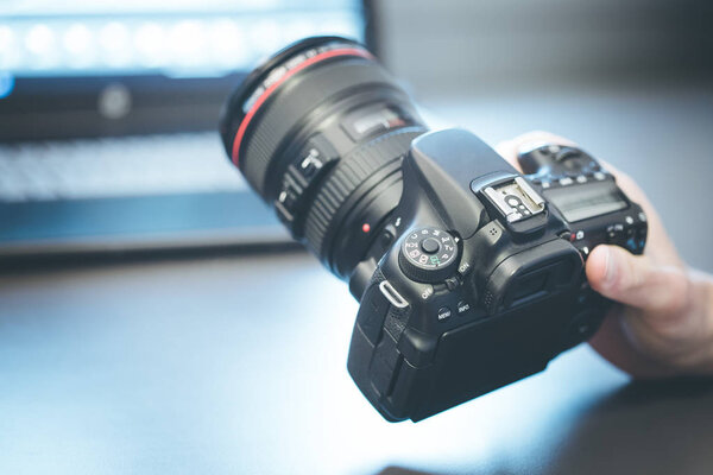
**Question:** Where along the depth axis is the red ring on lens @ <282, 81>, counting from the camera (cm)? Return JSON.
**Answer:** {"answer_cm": 58.6}

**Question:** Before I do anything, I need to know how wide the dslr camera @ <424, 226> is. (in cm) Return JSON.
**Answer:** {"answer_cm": 11.5}

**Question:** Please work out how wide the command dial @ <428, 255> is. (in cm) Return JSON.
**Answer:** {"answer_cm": 2.2}

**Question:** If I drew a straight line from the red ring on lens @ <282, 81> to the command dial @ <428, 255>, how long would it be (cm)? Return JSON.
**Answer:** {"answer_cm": 15.6}

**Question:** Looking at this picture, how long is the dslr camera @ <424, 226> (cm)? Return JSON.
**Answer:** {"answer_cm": 18.3}

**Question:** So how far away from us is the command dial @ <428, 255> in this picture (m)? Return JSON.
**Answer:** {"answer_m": 0.473}

